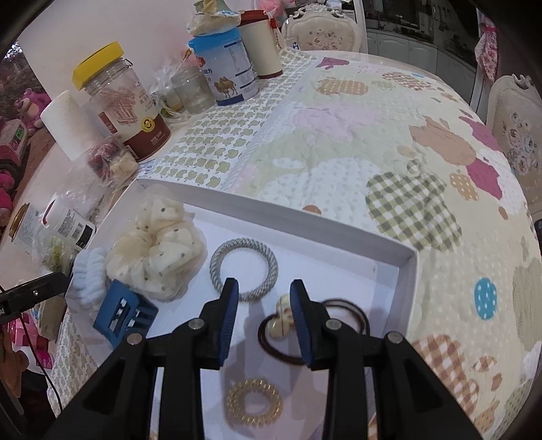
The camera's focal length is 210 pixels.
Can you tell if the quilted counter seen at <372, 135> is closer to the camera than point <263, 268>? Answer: Nope.
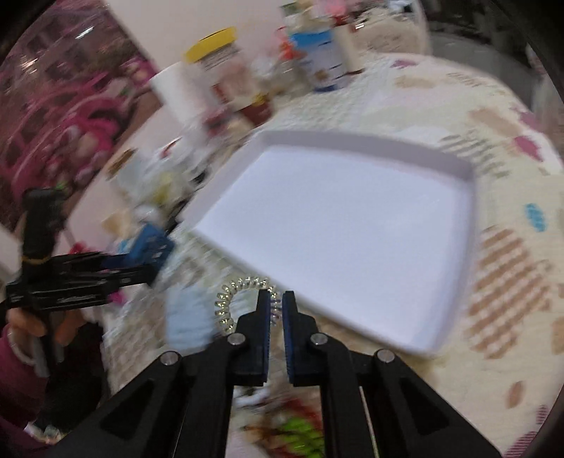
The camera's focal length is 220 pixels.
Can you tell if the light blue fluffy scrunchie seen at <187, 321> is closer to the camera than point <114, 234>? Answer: Yep.
